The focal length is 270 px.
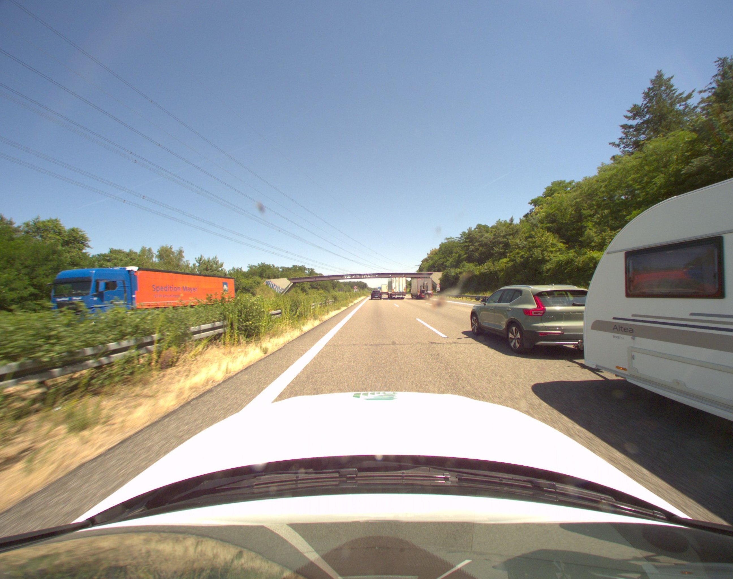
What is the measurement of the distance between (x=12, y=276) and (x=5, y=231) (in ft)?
31.2

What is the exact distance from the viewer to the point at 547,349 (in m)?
5.35

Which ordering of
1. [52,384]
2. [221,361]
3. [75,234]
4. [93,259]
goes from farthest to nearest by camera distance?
[75,234]
[93,259]
[221,361]
[52,384]

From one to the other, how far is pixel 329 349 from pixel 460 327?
20.1 ft

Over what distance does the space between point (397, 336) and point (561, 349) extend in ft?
15.7

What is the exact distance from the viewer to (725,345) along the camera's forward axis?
8.04 feet

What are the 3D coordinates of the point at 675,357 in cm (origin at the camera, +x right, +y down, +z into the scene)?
(319, 72, 288)

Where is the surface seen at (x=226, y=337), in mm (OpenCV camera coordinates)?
(-3913, 1306, 7373)

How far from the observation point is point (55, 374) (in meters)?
3.57

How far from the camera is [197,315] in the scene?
20.5 ft

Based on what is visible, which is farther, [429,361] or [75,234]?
[75,234]

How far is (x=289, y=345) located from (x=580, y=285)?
7.04 metres

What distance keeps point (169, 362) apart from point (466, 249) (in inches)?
2503

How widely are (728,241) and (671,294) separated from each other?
0.66 metres

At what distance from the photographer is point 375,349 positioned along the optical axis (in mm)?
7147

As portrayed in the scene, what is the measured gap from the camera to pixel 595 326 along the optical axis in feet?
15.8

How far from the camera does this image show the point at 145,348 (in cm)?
495

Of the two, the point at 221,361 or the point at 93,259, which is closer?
the point at 221,361

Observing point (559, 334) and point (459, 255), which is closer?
point (559, 334)

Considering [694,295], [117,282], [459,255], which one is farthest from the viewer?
[459,255]

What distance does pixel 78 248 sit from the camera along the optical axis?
39.2 m

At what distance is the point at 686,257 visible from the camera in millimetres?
2770

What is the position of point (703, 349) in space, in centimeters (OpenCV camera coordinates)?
(321, 59, 266)
